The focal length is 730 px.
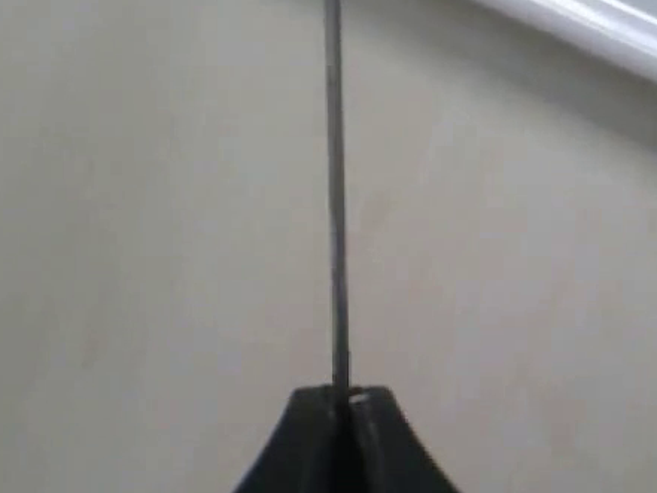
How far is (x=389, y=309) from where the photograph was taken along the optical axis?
0.677 feet

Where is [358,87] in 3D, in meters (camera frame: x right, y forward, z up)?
(0.009, 0.210, 0.046)

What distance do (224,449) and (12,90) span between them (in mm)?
122

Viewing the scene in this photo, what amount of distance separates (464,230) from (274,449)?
0.123 meters

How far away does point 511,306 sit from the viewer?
0.665 ft

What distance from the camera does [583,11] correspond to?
0.652 ft

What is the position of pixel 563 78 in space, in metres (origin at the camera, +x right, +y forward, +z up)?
(0.065, 0.204, 0.047)

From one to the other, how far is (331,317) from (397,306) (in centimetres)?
1.9

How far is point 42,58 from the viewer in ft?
0.718

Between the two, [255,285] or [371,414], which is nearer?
[371,414]

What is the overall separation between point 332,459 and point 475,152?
0.129 m

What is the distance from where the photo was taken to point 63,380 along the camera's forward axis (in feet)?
0.703

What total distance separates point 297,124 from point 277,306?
53 millimetres

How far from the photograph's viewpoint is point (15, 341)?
0.216m

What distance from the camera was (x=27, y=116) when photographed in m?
0.218

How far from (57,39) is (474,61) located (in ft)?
0.401

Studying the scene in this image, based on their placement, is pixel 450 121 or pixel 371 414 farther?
pixel 450 121

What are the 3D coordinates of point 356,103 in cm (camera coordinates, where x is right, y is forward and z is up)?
(0.8, 20.9, 4.1)

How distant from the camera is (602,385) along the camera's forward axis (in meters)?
0.200

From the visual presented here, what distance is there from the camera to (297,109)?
211 mm

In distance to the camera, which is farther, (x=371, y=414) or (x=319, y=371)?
(x=319, y=371)
